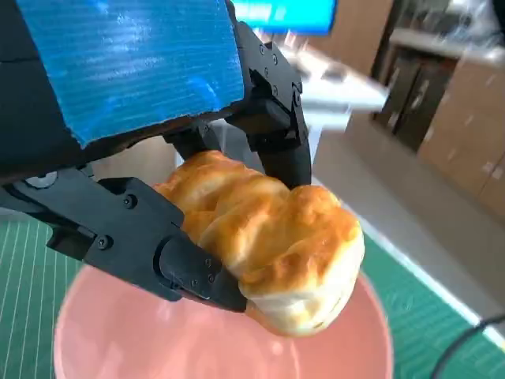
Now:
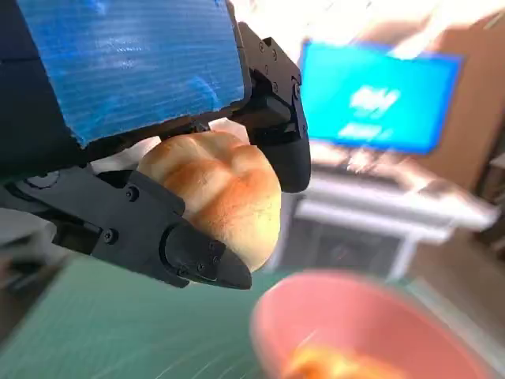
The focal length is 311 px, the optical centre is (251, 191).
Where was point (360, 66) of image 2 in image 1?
out of view
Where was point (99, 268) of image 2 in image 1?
out of view
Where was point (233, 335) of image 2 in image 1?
hidden
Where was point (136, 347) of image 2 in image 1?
out of view
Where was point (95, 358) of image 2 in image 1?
out of view
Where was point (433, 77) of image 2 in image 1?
out of view
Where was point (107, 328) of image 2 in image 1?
out of view
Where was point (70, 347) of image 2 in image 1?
out of view
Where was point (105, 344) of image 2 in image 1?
out of view
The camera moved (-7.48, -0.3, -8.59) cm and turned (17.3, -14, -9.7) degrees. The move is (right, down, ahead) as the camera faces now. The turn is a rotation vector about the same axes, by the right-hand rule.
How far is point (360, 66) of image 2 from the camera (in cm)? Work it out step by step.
Match in image 1: out of view, so can't triangulate
Depth ≈ 99.9 cm
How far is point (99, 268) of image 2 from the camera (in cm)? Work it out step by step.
Match in image 1: out of view, so can't triangulate
Depth ≈ 43.3 cm
